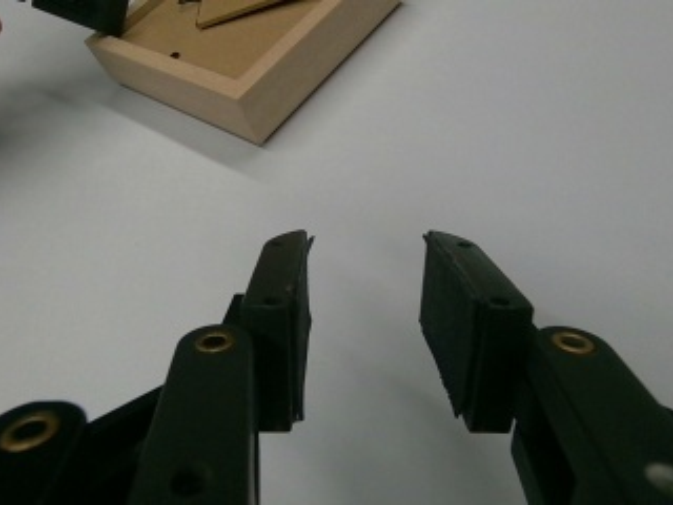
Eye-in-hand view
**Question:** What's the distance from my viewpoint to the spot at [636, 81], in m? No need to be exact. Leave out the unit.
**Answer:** 0.18

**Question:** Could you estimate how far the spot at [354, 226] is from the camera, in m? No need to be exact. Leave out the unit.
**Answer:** 0.17

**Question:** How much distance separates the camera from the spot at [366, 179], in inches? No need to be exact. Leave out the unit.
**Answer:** 7

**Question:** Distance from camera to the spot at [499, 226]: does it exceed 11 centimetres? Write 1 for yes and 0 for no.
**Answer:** 1

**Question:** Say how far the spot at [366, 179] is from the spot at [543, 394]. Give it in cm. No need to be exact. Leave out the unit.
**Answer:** 12

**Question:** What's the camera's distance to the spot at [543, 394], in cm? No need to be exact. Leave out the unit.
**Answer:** 7

